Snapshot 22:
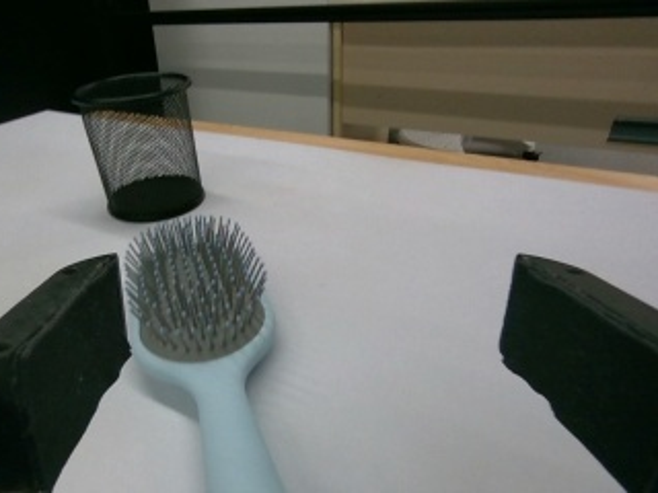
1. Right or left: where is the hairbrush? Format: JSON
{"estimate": "left"}
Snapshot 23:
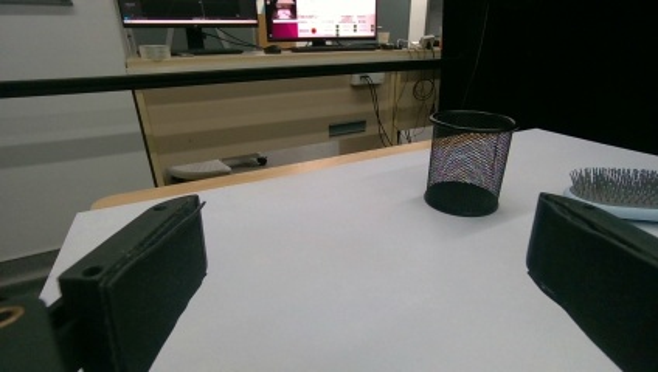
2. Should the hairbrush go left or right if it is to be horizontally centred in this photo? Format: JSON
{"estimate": "left"}
